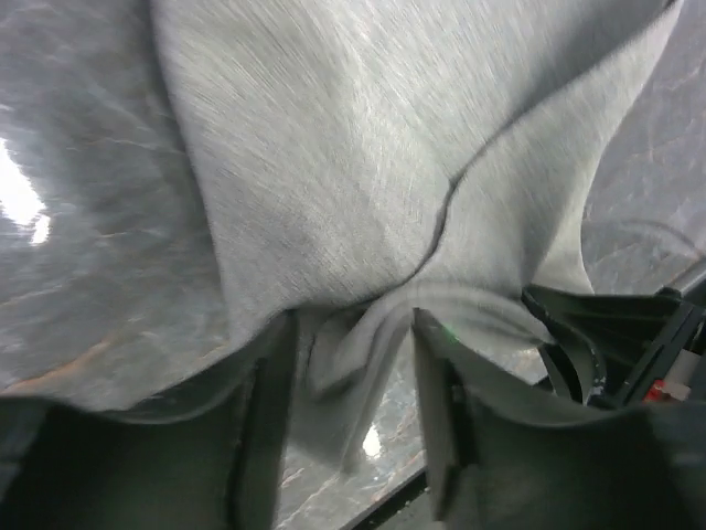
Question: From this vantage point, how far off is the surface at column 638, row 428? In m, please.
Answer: 0.035 meters

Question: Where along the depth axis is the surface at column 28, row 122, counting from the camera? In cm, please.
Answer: 12.5 centimeters

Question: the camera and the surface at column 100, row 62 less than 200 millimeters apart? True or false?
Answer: true

